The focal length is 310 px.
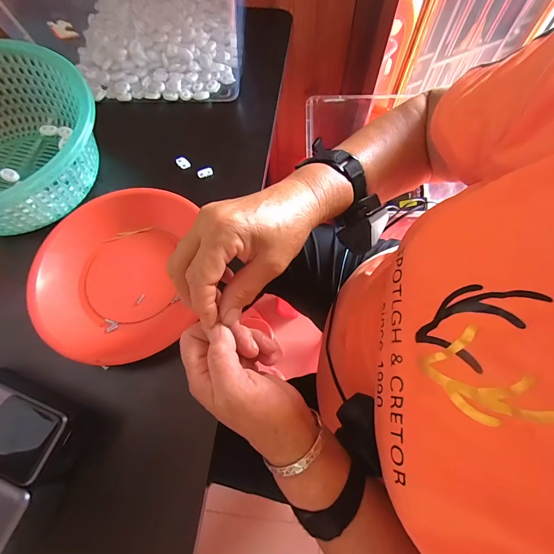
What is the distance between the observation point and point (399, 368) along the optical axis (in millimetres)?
223

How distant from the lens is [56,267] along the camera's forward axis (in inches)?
13.05

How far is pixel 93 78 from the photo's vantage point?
0.453 m

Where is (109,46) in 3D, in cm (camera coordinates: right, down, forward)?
(-24.7, -34.2, 45.4)

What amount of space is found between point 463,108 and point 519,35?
0.756m

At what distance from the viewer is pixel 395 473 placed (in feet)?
0.673

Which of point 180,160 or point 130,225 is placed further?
point 180,160

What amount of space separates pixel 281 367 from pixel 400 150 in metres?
0.864

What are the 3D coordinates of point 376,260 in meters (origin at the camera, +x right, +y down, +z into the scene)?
(0.133, -0.022, 0.409)

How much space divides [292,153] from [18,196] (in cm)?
77.4

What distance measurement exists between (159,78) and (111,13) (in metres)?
0.153

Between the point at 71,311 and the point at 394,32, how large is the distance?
4.577ft

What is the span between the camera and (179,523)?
15.75 inches

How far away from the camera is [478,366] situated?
172 millimetres

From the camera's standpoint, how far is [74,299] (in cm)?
32.8

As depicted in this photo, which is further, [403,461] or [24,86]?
[24,86]

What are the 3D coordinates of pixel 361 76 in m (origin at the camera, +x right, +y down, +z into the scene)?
(0.213, -0.503, 0.768)

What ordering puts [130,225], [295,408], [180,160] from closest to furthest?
[295,408] → [130,225] → [180,160]

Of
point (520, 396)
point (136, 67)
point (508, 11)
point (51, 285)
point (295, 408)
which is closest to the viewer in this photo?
point (520, 396)

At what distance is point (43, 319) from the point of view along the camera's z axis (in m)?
0.300

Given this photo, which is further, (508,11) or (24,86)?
(508,11)

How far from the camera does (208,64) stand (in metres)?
0.456

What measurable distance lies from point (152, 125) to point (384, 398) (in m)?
0.517
